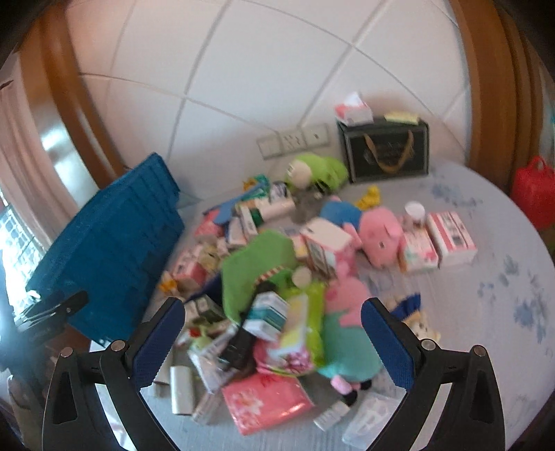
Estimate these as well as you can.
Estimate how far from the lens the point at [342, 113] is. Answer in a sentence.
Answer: The distance from the camera to the point at [342, 113] is 52.1 centimetres.
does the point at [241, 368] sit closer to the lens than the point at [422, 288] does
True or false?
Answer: true
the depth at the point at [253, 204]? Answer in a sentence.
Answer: From where the picture was taken, the point at [253, 204] is about 63.8 centimetres away.
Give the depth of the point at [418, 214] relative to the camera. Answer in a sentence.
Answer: From the lens, the point at [418, 214] is about 36.0 centimetres away.
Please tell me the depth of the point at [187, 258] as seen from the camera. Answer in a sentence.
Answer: The distance between the lens and the point at [187, 258] is 53.4 centimetres.
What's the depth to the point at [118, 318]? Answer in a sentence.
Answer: From the viewpoint of this photo, the point at [118, 318] is 38.6 centimetres away.
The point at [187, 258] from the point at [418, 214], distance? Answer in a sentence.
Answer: Going straight from the point at [187, 258] to the point at [418, 214] covers 56.0 centimetres.
